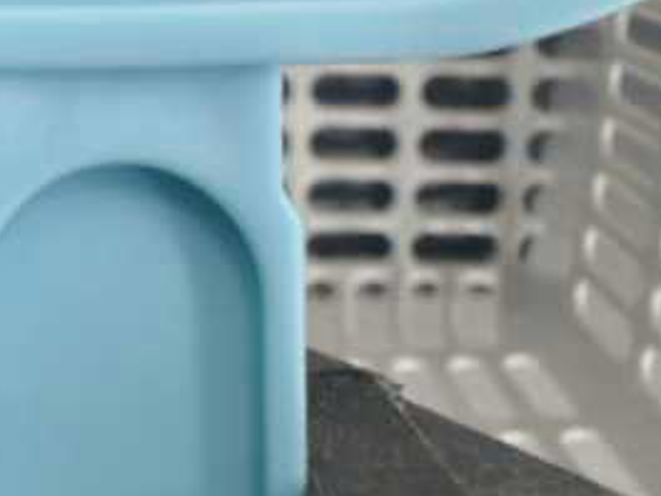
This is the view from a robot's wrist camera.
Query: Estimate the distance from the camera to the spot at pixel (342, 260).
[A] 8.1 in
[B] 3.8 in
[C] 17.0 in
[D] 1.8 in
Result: [C] 17.0 in
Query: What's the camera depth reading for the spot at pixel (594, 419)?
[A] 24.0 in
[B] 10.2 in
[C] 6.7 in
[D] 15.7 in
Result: [D] 15.7 in
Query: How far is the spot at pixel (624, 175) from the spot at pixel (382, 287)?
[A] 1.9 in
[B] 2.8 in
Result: [B] 2.8 in
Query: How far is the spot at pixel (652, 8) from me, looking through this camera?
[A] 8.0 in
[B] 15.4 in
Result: [B] 15.4 in
